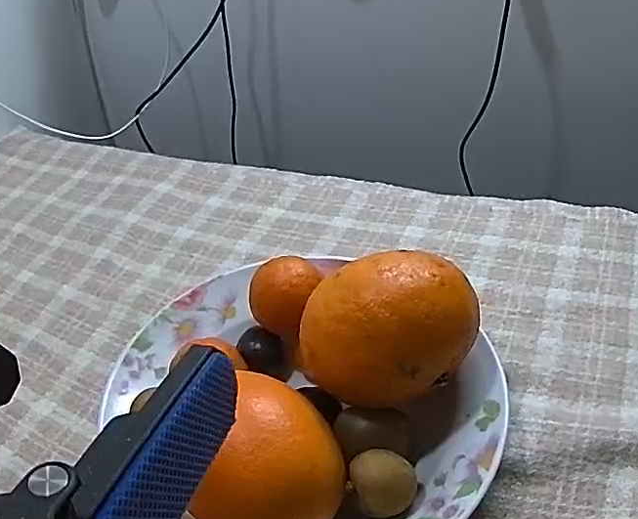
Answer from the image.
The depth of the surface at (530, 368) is 11.1 in.
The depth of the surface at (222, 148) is 26.5 in.
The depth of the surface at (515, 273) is 13.2 in.
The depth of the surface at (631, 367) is 10.6 in.
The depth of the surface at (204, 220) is 16.3 in.
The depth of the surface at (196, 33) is 23.2 in.
